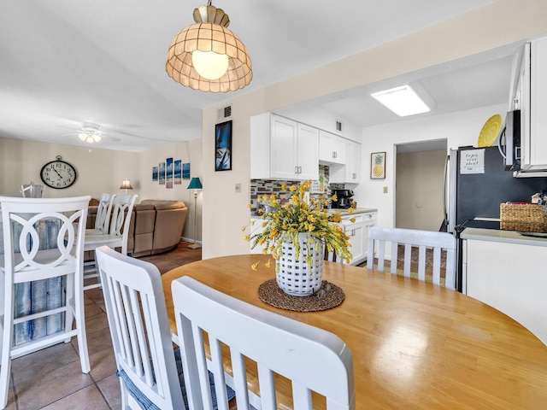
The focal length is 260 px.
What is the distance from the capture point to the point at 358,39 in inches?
80.5

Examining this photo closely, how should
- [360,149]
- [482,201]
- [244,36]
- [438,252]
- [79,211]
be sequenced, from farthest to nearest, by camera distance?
[360,149] → [482,201] → [244,36] → [79,211] → [438,252]

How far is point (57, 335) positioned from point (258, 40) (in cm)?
251

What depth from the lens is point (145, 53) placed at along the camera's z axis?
7.49ft

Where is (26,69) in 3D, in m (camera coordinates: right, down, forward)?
(-2.44, -1.34, 2.60)

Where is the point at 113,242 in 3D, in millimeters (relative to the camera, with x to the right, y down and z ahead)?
(-1441, 334, 2357)

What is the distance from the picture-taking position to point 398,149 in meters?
5.55

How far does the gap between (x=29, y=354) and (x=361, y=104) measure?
4.09m

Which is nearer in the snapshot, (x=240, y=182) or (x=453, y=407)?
(x=453, y=407)

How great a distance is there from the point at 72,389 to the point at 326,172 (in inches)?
156

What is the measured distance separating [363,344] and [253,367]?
0.31 meters

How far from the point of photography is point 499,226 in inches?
82.7

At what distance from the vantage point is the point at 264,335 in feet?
1.18

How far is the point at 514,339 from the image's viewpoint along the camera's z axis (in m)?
0.75

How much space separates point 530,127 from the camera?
1.53m

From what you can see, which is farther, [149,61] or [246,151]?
[246,151]

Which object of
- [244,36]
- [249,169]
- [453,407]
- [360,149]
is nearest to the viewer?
[453,407]

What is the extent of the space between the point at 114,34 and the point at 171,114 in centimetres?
207

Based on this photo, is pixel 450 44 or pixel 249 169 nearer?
pixel 450 44

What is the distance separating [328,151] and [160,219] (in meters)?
3.06

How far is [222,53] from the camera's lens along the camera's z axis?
118 centimetres

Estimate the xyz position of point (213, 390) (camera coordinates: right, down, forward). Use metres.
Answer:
(-0.21, 0.66, 0.93)

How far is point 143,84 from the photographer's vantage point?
2.93 meters
